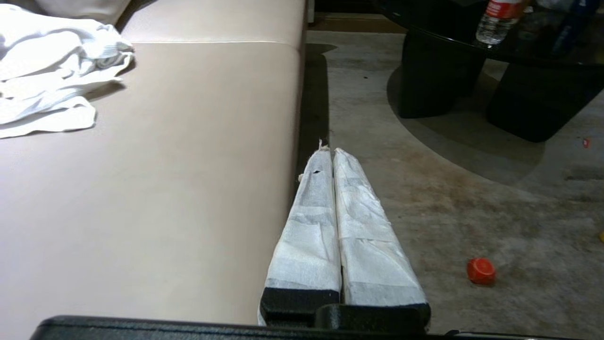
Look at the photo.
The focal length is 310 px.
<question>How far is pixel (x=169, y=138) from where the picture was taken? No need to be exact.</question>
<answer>Maybe 49 centimetres.</answer>
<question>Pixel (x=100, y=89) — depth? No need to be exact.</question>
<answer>Around 58 centimetres.</answer>
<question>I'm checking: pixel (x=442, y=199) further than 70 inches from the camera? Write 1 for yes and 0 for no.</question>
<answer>0</answer>
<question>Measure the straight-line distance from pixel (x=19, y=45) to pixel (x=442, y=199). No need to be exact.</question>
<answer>It's about 112 centimetres.</answer>
